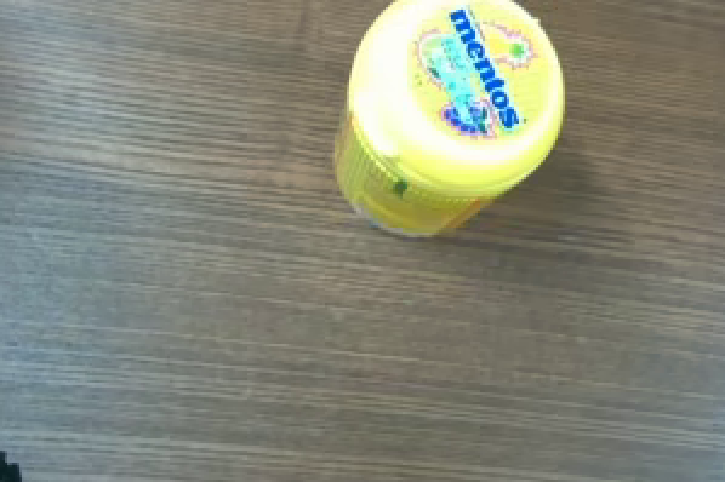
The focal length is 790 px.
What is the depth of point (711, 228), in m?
0.302
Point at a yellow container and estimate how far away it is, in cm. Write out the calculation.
Pixel: (454, 117)
Opposite edges: (350, 92), (556, 135)
Size in the image = √((556 − 350)² + (135 − 92)²) = 210 px
Physical size ≈ 5.4 cm
Distance = focal length × physical size ÷ size in the image = 790 × 5.4 ÷ 210 = 20.3 cm
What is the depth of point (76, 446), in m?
0.254
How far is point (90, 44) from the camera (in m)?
0.282
